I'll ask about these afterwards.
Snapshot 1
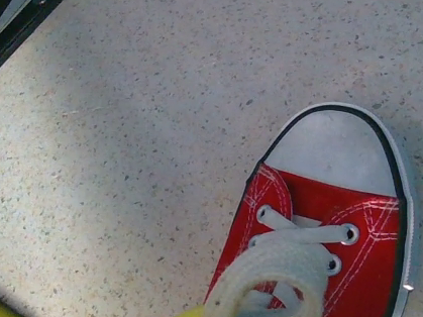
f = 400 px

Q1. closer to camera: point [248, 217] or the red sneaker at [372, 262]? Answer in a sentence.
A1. I'd say the red sneaker at [372, 262].

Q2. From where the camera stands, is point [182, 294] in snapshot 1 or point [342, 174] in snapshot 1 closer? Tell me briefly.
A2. Going with point [342, 174] in snapshot 1.

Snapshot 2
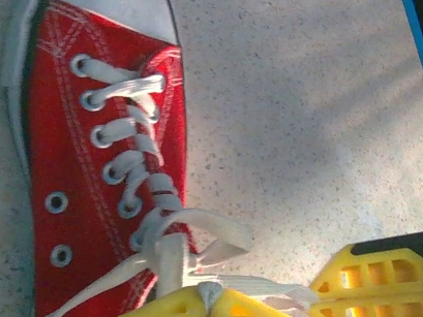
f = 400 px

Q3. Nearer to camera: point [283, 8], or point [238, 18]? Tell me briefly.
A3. Should be point [238, 18].

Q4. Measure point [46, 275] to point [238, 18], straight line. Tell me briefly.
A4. Best guess: 23.9 cm.

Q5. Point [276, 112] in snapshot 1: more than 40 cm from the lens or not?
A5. no

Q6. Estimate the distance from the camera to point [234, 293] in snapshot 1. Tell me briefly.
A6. Close to 7.0 cm.

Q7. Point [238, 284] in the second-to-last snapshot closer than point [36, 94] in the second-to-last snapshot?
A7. yes

